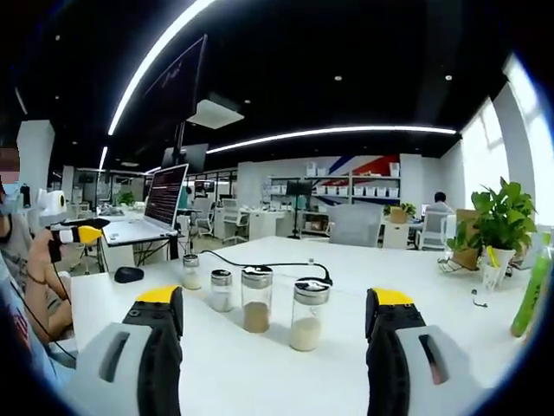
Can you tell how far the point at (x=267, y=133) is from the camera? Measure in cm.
414.1 cm
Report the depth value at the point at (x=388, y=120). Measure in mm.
2802 mm
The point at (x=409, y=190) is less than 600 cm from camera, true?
Yes
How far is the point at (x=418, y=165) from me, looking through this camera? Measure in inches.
144.0 in
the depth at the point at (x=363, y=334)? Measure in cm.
25.5 cm
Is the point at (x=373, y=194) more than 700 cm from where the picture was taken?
No
